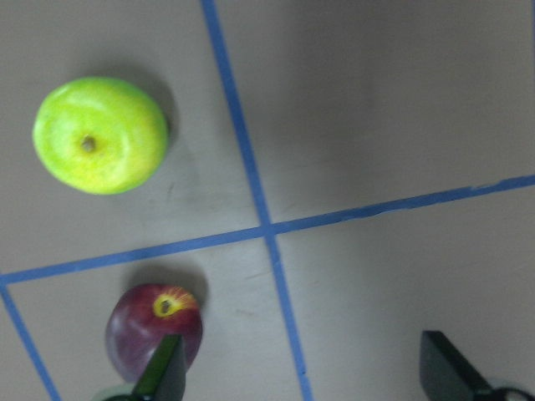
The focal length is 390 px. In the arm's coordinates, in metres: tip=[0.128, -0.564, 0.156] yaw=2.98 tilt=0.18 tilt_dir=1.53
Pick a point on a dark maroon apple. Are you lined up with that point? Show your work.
Dark maroon apple: pixel (151, 311)
Where the gripper would land: (281, 215)
Gap right in the image ~ -0.100 m
Gap up in the image ~ -0.058 m
Image right, in the arm's axes = (cos(yaw), sin(yaw)) = (cos(2.98), sin(2.98)) = (-0.987, 0.161)
Image up, in the arm's axes = (-sin(yaw), cos(yaw)) = (-0.161, -0.987)
Move = gap right * image right + gap up * image up = -0.100 * (-0.987, 0.161) + (-0.058) * (-0.161, -0.987) = (0.108, 0.041) m
Goal = tip + move = (0.128, -0.564) + (0.108, 0.041) = (0.236, -0.523) m
Distance to move = sqrt(0.108**2 + 0.041**2) = 0.116 m
Lined up (within 0.02 m)? 0.116 >= 0.02, so no
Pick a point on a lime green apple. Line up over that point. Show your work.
Lime green apple: pixel (101, 133)
Where the gripper would land: (281, 215)
Gap right in the image ~ -0.114 m
Gap up in the image ~ 0.077 m
Image right, in the arm's axes = (cos(yaw), sin(yaw)) = (cos(2.98), sin(2.98)) = (-0.987, 0.161)
Image up, in the arm's axes = (-sin(yaw), cos(yaw)) = (-0.161, -0.987)
Move = gap right * image right + gap up * image up = -0.114 * (-0.987, 0.161) + 0.077 * (-0.161, -0.987) = (0.100, -0.094) m
Goal = tip + move = (0.128, -0.564) + (0.100, -0.094) = (0.228, -0.658) m
Distance to move = sqrt(0.100**2 + (-0.094)**2) = 0.137 m
Already lined up (within 0.02 m)? 0.137 >= 0.02, so no
